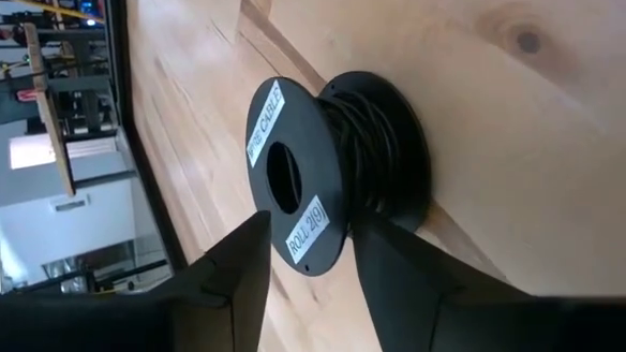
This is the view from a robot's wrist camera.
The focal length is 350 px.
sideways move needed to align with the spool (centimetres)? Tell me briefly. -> For the spool: 0.4 cm right.
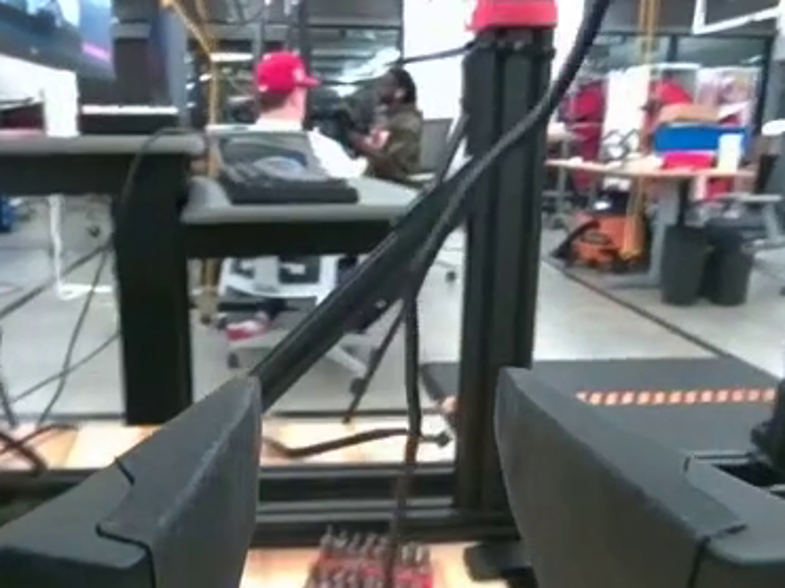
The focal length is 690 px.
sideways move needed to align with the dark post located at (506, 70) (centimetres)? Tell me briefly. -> For the dark post located at (506, 70): 8.6 cm right.
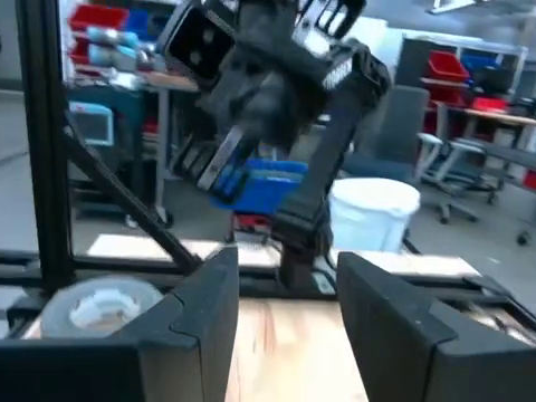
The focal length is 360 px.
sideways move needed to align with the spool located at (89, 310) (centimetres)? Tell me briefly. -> For the spool located at (89, 310): 21.9 cm left.
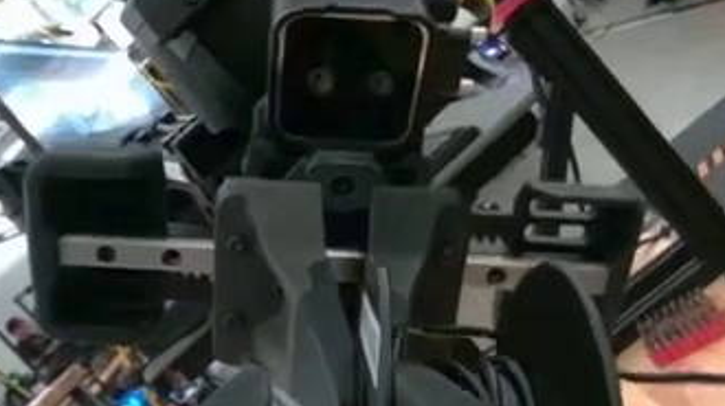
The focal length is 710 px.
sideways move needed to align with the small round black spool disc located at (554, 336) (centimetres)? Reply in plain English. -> For the small round black spool disc located at (554, 336): 4.1 cm right.
